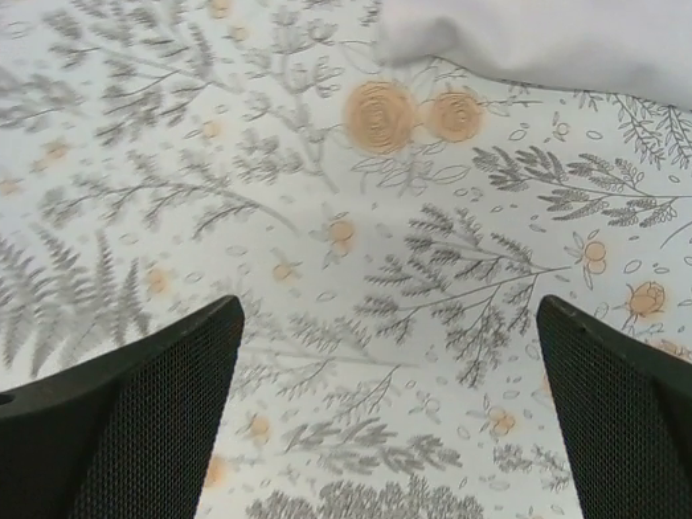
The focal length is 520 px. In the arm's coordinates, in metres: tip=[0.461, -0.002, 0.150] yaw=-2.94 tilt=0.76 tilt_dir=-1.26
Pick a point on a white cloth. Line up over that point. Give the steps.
White cloth: at (686, 11)
Where the gripper would land: (418, 242)
Error right in the picture ≈ 0.133 m
Error up in the picture ≈ 0.119 m
Picture right, in the arm's axes = (cos(yaw), sin(yaw)) = (cos(-2.94), sin(-2.94)) = (-0.980, -0.200)
Picture up, in the arm's axes = (-sin(yaw), cos(yaw)) = (0.200, -0.980)
Move = error right × picture right + error up × picture up = 0.133 × (-0.980, -0.200) + 0.119 × (0.200, -0.980) = (-0.107, -0.143) m
Goal = tip + move = (0.461, -0.002) + (-0.107, -0.143) = (0.354, -0.145) m
Length of the move = √((-0.107)² + (-0.143)²) = 0.179 m
Lined up before the move (within 0.02 m)? 0.179 ≥ 0.02, so no
